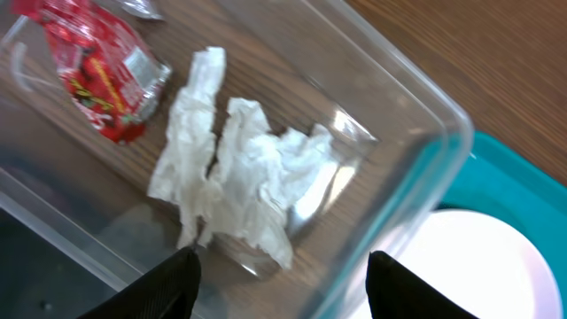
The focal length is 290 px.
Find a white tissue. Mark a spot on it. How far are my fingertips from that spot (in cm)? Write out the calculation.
Where the fingertips would meet: at (281, 262), depth: about 9.5 cm
White tissue: at (178, 177), depth: about 21.1 cm
Ahead = object depth - fingertip depth = 21.1 - 9.5 = 11.6 cm
Right of the fingertips: about -7.7 cm
Down from the fingertips: about -2.1 cm
Total distance = sqrt(ahead^2 + right^2 + down^2) = sqrt(11.6^2 + (-7.7)^2 + (-2.1)^2) = 14.1 cm
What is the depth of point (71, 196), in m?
0.234
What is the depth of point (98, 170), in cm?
23.5
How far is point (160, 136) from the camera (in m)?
0.239
